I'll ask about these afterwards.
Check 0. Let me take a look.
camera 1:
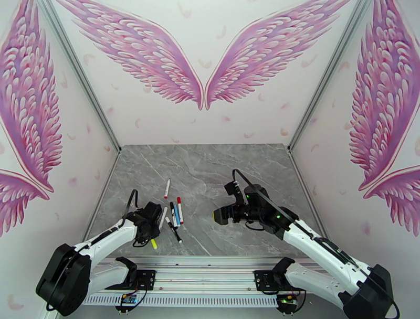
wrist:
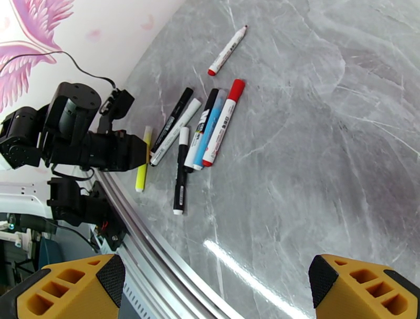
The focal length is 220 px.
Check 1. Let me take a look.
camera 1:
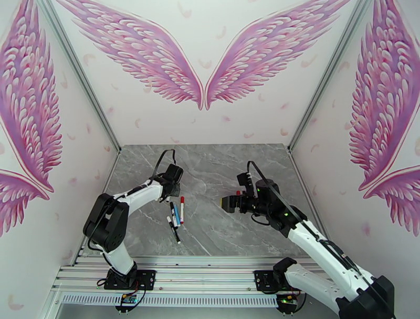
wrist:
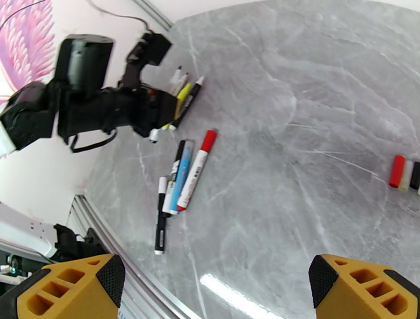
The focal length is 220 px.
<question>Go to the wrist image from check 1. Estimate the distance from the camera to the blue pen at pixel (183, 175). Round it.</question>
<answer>About 39cm.</answer>
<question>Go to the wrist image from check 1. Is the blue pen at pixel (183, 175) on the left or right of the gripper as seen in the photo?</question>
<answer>Left.</answer>
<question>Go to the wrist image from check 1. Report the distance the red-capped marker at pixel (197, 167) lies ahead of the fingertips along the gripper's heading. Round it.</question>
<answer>About 27cm.</answer>
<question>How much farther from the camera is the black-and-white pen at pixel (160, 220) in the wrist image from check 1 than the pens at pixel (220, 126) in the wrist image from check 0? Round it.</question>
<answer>5cm.</answer>
